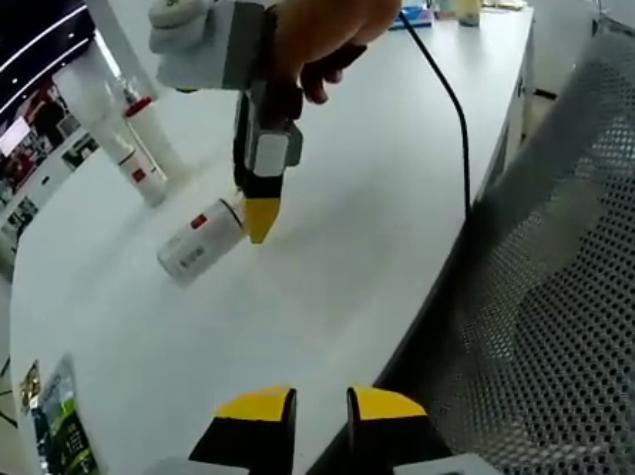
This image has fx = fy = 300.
Input: Say the depth of the spot at pixel (x=107, y=275). I need it in inches.
Output: ~12.0 inches.
Input: please estimate depth for the spot at pixel (x=433, y=351)
I need it in inches.
Output: ~6.5 inches.
Input: Which one's further back, the spot at pixel (x=238, y=229) or the spot at pixel (x=175, y=115)?
Output: The spot at pixel (x=175, y=115).
Input: What's the distance from my viewpoint to the spot at pixel (x=403, y=211) in inches?
Output: ~9.2 inches.
Input: What's the distance from my viewpoint to the spot at pixel (x=248, y=404) in inches?
Output: ~3.4 inches.
Input: Estimate depth: the spot at pixel (x=373, y=236). I need it in inches.
Output: ~8.9 inches.
Input: How far would I have to move to get from the spot at pixel (x=433, y=351) to the spot at pixel (x=248, y=404) in a straight line in inches?
Output: ~4.8 inches.
